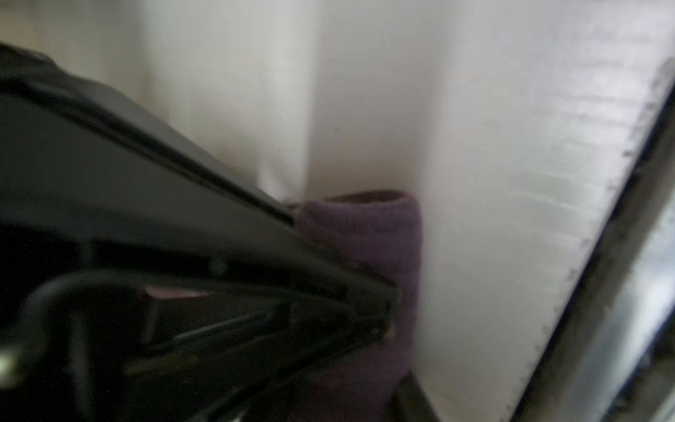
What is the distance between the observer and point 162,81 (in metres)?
0.12

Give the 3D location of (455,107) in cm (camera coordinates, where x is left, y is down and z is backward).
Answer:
(-3.1, -2.5, -6.8)

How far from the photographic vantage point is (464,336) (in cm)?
8.3

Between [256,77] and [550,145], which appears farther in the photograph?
[256,77]

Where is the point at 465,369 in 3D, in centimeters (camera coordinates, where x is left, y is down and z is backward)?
(-4.1, 4.8, -8.6)

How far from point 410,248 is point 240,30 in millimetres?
88

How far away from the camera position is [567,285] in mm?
67

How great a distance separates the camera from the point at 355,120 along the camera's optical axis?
0.08m

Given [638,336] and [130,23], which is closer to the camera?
[638,336]

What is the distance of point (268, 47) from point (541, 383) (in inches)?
5.03

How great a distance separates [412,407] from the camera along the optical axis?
6.5 cm

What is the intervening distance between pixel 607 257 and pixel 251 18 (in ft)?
0.39

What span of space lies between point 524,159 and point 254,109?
8.6 cm

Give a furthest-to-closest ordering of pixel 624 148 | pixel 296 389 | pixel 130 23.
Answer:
pixel 130 23, pixel 296 389, pixel 624 148

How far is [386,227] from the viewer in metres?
0.07

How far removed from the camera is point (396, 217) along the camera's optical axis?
71mm

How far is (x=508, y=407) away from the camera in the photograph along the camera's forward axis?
8.3 centimetres

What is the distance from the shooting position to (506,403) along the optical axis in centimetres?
8.2

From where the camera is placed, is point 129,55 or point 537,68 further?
point 129,55

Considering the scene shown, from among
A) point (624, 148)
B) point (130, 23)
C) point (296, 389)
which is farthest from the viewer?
point (130, 23)

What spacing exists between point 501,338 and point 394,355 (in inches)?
1.25

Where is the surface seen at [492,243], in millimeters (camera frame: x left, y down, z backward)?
(-42, 8, -72)
